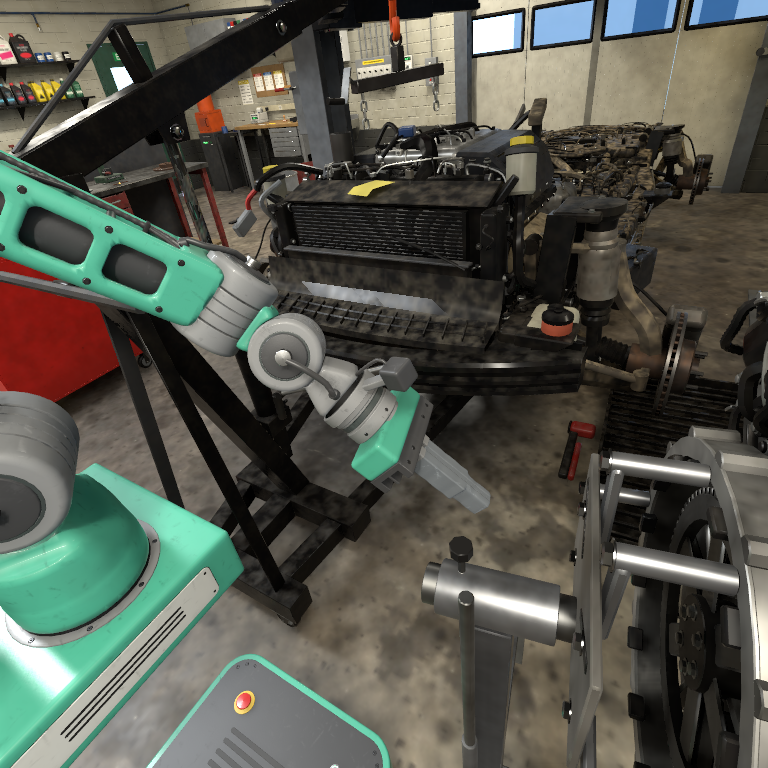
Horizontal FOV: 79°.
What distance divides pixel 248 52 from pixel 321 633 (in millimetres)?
1601

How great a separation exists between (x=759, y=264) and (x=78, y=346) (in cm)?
434.9

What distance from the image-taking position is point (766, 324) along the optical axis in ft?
1.83

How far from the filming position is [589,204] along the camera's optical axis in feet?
4.74

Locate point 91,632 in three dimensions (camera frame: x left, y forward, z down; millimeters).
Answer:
(299, 479, 254)

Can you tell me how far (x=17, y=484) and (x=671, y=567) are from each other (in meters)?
0.55

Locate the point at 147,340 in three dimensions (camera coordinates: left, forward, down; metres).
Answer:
(0.514, 1.016, -0.094)

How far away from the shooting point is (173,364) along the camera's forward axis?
3.500 ft

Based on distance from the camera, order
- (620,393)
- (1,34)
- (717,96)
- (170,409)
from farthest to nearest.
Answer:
(1,34) → (717,96) → (170,409) → (620,393)

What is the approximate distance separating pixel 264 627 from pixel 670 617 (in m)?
1.22

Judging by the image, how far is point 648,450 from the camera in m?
1.81

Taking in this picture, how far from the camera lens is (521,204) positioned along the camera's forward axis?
4.511 ft

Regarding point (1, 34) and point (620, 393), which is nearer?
point (620, 393)

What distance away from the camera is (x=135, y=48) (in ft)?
3.02

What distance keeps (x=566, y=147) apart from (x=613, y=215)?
2903 millimetres

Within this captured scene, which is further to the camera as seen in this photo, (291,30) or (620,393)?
(620,393)

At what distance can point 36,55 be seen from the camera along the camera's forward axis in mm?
5727

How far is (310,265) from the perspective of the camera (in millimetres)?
1725

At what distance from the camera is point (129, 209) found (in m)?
3.68

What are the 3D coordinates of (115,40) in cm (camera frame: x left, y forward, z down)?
(51.6, 89.9, -66.0)

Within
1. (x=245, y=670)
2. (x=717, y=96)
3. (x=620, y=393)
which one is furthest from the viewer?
(x=717, y=96)

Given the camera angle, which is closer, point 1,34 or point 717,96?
point 717,96

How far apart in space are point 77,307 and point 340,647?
221.6cm
